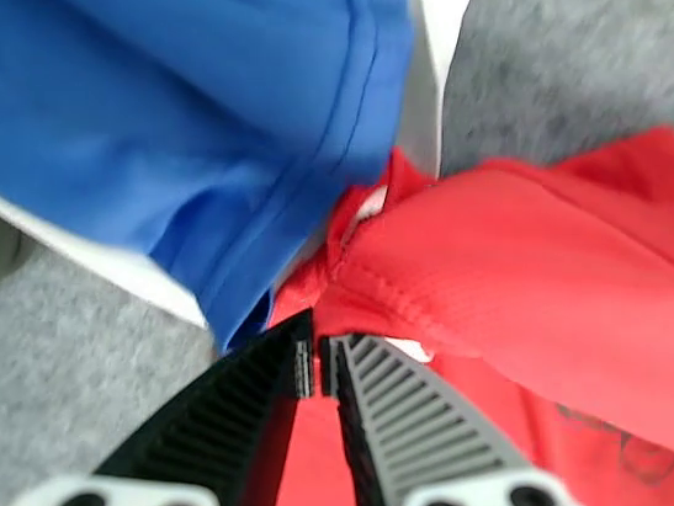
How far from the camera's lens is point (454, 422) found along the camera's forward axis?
0.300 feet

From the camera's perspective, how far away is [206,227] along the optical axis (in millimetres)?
158

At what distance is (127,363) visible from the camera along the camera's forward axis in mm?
199

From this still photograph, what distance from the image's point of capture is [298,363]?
0.393 ft

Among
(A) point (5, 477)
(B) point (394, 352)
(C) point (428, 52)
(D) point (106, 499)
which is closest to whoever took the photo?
(D) point (106, 499)

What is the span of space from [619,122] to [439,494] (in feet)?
0.502

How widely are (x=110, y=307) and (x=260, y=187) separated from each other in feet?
0.254

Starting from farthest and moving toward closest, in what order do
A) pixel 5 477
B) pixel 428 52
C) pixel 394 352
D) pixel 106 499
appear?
pixel 5 477 → pixel 428 52 → pixel 394 352 → pixel 106 499

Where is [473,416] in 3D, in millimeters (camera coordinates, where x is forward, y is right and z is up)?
(93, 22, -27)

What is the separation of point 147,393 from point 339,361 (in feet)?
0.374

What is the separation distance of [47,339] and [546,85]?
0.187 metres

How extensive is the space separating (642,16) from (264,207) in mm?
129

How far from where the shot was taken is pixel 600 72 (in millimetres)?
176

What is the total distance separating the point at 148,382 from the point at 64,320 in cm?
3.6

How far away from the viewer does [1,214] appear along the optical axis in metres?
0.171

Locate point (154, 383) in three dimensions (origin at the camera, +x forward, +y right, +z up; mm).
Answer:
(202, -65, -47)

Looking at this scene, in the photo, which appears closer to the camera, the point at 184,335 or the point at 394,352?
the point at 394,352

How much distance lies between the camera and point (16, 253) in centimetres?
18.2

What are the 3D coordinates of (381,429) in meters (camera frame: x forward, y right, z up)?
(0.091, 0.007, -0.028)

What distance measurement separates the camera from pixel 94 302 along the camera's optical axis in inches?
7.49

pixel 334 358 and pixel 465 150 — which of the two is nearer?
pixel 334 358

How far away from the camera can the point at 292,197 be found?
0.494 feet

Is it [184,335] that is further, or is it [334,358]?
[184,335]
